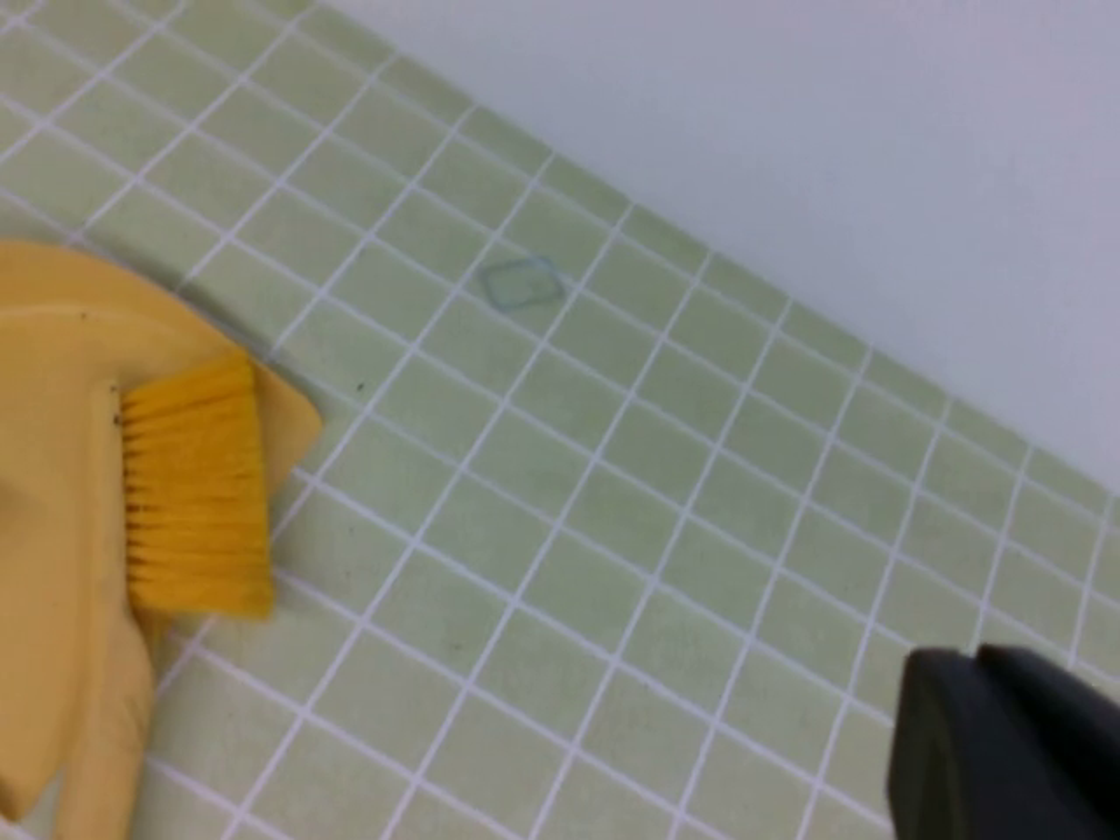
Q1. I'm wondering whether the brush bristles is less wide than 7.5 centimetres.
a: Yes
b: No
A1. a

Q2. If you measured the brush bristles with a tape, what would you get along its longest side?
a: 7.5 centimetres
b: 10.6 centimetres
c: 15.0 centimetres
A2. b

